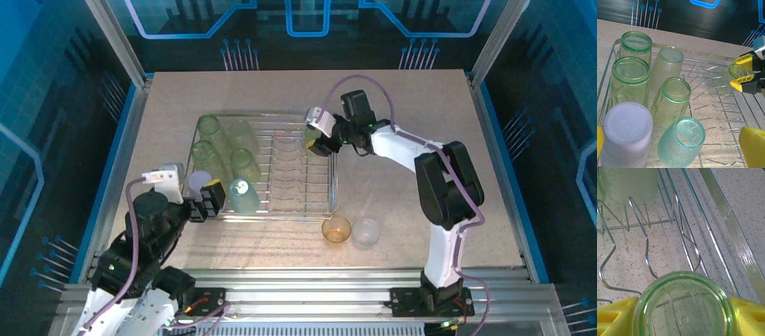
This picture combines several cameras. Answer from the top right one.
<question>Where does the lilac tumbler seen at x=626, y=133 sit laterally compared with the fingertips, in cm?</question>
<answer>5.1cm left to line up with the lilac tumbler seen at x=626, y=133.</answer>
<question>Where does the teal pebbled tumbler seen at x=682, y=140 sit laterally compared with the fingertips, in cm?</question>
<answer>1.9cm right to line up with the teal pebbled tumbler seen at x=682, y=140.</answer>
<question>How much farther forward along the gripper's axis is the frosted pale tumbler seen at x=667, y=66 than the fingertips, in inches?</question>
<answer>The frosted pale tumbler seen at x=667, y=66 is 8.5in ahead.</answer>
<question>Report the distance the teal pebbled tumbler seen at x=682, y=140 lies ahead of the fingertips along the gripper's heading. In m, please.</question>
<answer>The teal pebbled tumbler seen at x=682, y=140 is 0.076m ahead.</answer>
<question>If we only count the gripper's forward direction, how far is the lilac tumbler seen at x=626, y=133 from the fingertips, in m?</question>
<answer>Roughly 0.047m ahead of the tips.</answer>
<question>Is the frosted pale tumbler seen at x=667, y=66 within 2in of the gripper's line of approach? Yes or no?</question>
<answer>yes</answer>
